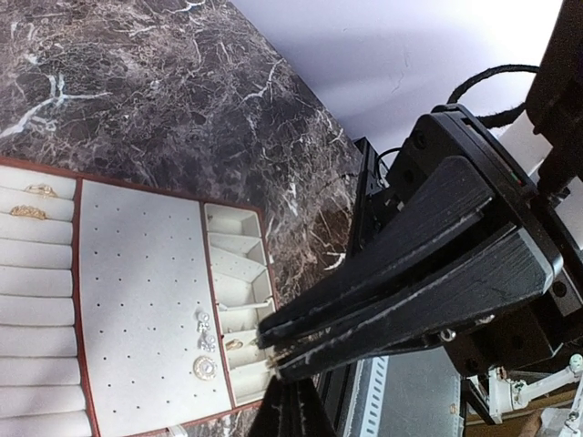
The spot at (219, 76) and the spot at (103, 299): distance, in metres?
roughly 0.287 metres
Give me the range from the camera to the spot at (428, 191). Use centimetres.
roughly 8.3 centimetres
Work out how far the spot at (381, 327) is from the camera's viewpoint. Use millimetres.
roughly 70 millimetres
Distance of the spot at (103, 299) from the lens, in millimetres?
roughly 147 millimetres
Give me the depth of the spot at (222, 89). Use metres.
roughly 0.333 metres
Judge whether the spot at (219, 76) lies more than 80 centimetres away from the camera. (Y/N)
N
